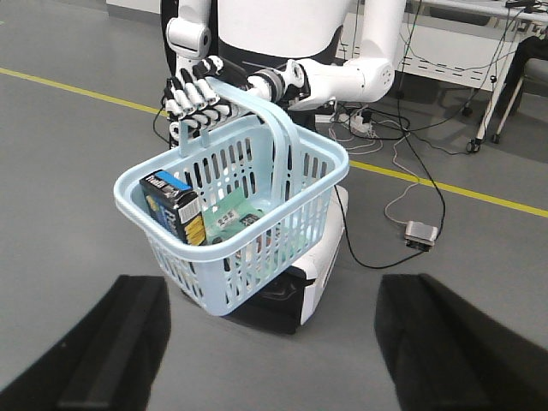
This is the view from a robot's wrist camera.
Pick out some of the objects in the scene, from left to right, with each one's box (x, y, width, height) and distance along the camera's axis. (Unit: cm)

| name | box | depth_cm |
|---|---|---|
| black box | [140, 170, 66, 76] | 58.1 |
| green package | [202, 188, 62, 56] | 82.5 |
| white table | [337, 0, 211, 151] | 226.1 |

